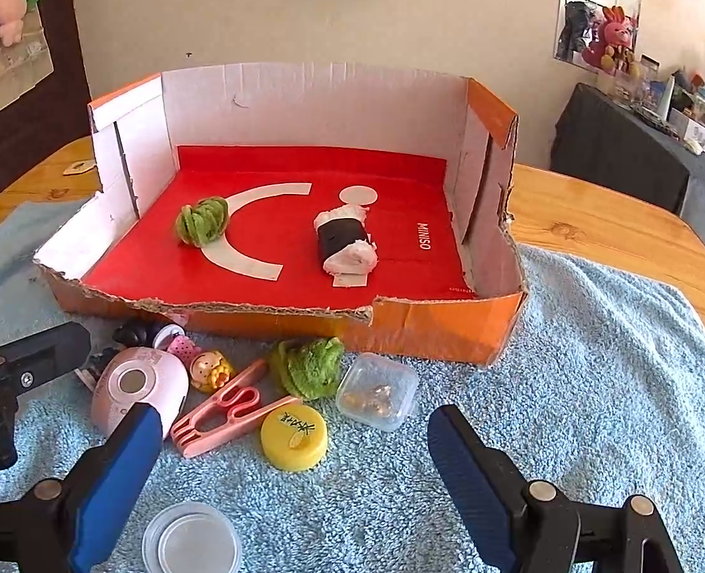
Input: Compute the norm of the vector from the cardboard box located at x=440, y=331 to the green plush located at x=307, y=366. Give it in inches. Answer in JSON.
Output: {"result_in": 2.5}
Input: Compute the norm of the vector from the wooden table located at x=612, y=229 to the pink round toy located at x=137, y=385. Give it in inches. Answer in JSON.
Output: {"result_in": 17.7}
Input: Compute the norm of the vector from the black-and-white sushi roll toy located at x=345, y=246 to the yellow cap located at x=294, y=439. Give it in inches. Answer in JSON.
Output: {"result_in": 4.9}
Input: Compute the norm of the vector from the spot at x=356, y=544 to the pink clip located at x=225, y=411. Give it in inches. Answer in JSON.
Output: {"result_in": 3.4}
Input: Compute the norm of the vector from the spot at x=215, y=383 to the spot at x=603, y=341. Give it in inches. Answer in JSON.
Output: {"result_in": 9.6}
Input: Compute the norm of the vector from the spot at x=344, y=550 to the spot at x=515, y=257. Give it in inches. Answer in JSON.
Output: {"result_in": 6.3}
